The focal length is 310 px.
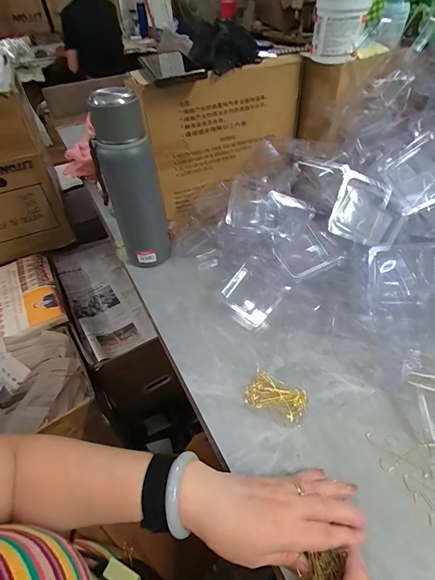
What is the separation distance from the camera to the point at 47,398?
3.258 ft

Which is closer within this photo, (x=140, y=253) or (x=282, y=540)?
(x=282, y=540)

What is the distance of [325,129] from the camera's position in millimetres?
550

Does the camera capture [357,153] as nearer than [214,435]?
No

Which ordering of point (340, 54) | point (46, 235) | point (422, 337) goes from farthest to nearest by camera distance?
point (46, 235)
point (340, 54)
point (422, 337)

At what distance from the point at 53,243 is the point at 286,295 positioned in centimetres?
94.9

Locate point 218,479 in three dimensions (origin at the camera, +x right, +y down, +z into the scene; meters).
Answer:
(0.001, 0.178, 0.295)

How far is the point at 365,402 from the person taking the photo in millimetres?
393

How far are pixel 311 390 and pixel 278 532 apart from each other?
6.77 inches

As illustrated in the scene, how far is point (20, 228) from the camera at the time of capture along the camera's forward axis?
104.2 cm

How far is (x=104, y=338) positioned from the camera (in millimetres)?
923

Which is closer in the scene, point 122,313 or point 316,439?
point 316,439

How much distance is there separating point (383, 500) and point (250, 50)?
0.640 metres

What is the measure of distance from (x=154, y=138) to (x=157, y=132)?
0.011 m

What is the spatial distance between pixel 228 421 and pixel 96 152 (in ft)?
1.365

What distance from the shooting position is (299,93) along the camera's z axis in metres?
0.572

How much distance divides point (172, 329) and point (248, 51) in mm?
459

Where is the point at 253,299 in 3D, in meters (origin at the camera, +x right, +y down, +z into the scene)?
(0.058, 0.014, 0.505)

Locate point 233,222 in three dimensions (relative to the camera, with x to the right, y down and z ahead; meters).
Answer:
(0.028, -0.119, 0.552)

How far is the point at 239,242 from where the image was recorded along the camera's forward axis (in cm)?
56.2

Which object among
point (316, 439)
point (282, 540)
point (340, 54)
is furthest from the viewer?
point (340, 54)

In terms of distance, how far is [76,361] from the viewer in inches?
37.30

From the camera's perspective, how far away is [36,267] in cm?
104.8
